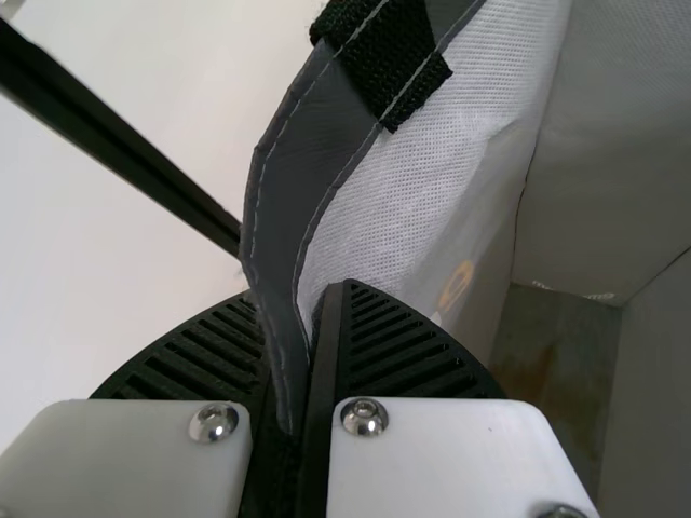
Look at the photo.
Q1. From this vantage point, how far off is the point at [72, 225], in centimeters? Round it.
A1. 33 cm.

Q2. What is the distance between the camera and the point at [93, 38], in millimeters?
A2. 315 mm.

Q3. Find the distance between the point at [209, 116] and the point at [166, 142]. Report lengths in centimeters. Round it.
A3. 6 cm.

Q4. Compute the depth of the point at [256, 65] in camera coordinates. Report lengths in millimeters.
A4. 475 mm.

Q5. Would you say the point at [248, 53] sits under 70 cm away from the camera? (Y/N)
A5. Y.

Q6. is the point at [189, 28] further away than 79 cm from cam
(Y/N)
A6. N.

